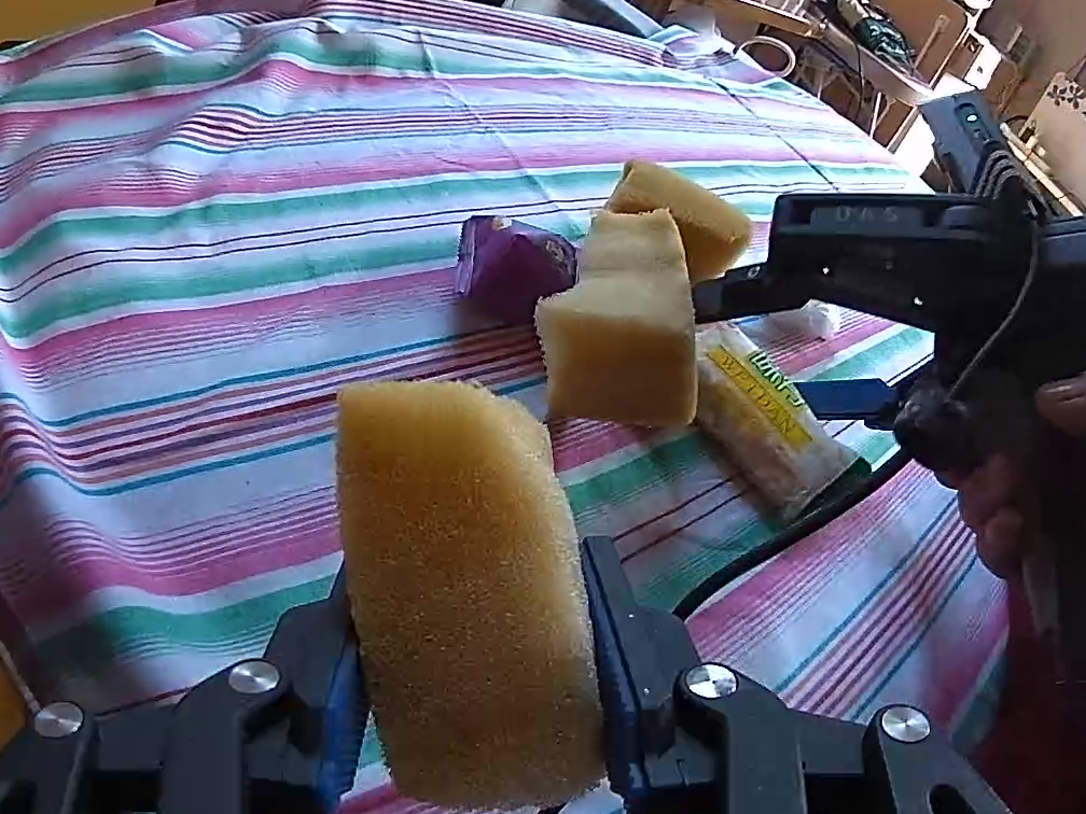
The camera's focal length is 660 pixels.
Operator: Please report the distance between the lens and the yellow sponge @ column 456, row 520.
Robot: 9.0 centimetres
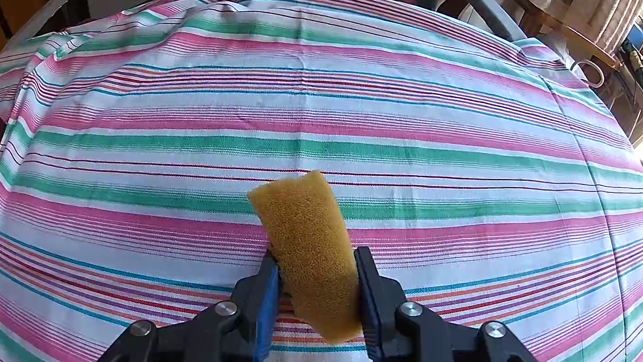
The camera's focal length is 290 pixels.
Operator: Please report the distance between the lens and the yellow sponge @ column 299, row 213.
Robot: 11.1 centimetres
